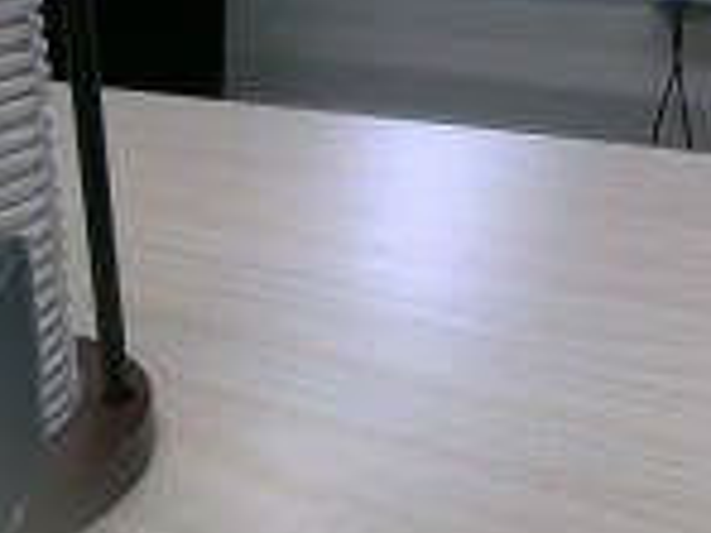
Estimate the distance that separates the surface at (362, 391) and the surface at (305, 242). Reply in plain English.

117 millimeters

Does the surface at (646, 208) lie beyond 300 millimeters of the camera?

Yes.

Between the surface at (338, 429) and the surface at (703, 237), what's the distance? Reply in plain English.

Around 196 millimeters.

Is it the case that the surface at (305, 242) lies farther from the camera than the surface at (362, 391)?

Yes.

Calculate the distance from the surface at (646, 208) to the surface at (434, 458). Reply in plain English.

About 210 millimeters apart.

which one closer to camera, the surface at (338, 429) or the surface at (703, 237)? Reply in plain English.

The surface at (338, 429).

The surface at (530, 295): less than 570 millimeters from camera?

Yes.

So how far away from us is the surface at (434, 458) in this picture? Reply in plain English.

The surface at (434, 458) sits about 253 millimeters away.

